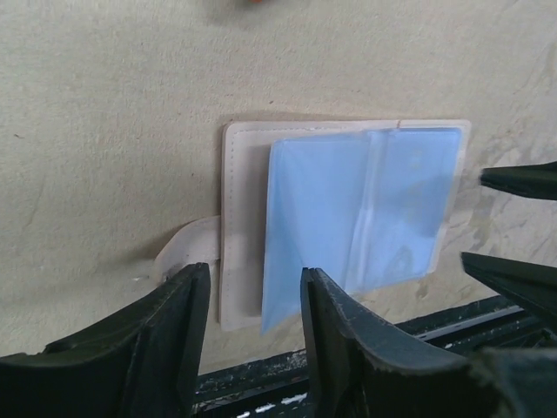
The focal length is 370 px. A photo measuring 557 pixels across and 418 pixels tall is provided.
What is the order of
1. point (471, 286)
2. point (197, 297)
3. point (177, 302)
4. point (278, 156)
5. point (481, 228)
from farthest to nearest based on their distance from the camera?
point (471, 286)
point (481, 228)
point (278, 156)
point (197, 297)
point (177, 302)

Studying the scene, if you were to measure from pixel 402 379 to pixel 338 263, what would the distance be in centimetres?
16.4

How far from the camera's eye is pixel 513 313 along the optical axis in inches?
14.68

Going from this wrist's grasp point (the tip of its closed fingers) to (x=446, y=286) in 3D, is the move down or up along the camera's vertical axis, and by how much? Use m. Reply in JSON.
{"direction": "down", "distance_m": 0.035}

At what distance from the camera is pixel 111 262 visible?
5.92 inches

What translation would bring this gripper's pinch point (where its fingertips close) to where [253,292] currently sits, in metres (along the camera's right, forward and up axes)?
(-0.003, 0.045, -0.017)

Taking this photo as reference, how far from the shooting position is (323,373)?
0.09 metres

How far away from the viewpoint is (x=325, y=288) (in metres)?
0.11

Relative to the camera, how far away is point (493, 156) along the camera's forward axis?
261 millimetres

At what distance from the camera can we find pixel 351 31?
169 mm

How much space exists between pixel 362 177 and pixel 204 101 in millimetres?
88

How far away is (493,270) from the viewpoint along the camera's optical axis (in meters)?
0.20

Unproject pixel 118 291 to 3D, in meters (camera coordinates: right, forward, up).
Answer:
(-0.067, 0.156, -0.035)

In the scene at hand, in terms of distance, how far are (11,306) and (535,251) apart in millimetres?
405

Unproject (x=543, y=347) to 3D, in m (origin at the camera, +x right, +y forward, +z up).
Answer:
(0.277, 0.388, -0.144)

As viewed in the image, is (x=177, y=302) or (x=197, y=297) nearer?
(x=177, y=302)

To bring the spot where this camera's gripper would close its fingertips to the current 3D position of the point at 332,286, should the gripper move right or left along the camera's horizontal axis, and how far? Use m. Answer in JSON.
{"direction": "right", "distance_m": 0.026}

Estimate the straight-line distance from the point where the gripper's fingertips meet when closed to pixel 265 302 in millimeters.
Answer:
48

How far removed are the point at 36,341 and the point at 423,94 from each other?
0.22m

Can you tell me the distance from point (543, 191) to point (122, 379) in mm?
187

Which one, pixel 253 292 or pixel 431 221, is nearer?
pixel 253 292

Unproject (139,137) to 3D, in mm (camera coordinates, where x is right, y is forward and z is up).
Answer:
(-52, 139, 27)

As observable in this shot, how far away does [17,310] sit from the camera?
5.44 inches

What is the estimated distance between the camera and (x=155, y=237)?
0.511ft

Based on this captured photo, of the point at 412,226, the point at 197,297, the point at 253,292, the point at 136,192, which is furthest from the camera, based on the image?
the point at 412,226

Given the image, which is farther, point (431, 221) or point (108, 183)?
point (431, 221)
